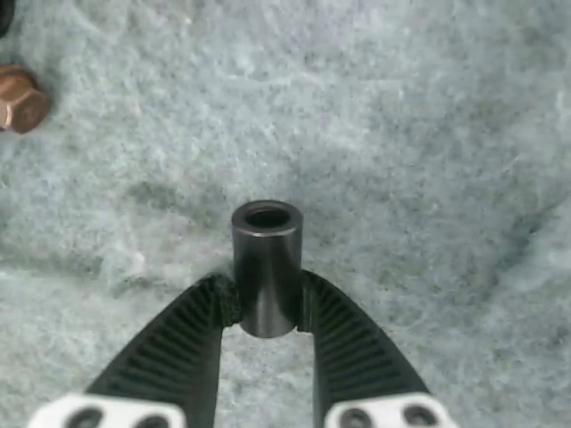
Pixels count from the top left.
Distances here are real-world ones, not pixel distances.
The Euclidean distance from the point at (123, 276) to the point at (51, 121) measures 5cm.
Looking through the camera, the point at (42, 377) is about 14cm away.
From where the picture was taken, the point at (262, 318) is about 11cm away.
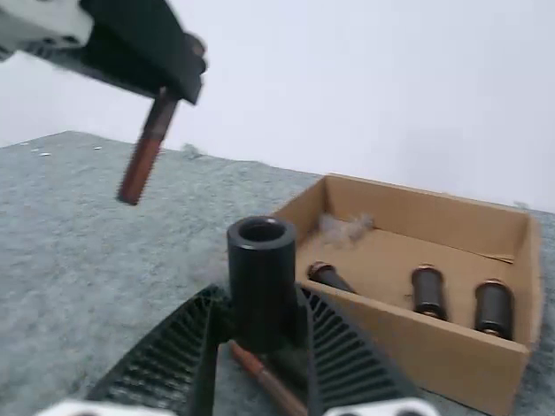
The Euclidean distance from the point at (383, 248) to the point at (404, 407) measures 24cm.
Looking through the camera, the point at (383, 248) is about 31cm away.
From where the picture was taken, the point at (258, 319) is about 11cm away.
